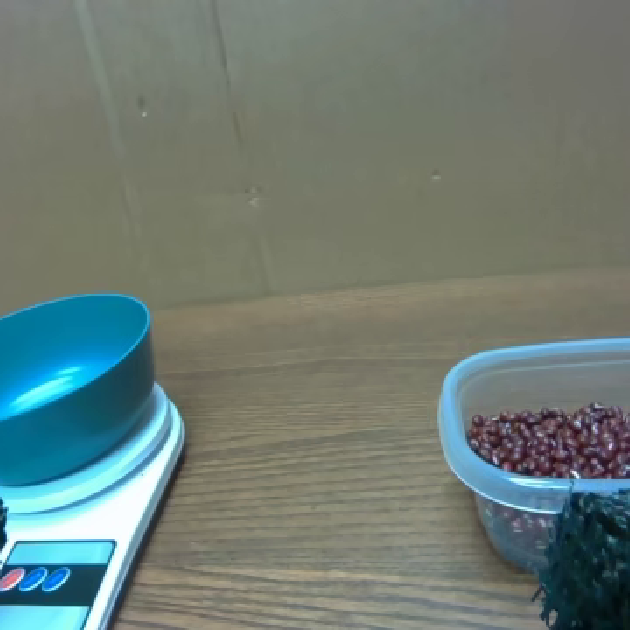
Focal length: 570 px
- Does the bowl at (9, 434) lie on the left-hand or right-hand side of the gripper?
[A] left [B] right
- [A] left
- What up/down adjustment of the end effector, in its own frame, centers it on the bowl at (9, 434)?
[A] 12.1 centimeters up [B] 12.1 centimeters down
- [B] 12.1 centimeters down
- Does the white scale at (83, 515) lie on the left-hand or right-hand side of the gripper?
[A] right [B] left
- [B] left
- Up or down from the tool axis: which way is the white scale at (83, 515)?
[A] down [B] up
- [A] down
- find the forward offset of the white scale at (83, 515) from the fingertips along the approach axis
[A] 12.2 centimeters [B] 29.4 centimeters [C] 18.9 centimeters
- [C] 18.9 centimeters
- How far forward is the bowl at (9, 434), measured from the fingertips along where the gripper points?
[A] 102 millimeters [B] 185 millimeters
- [B] 185 millimeters
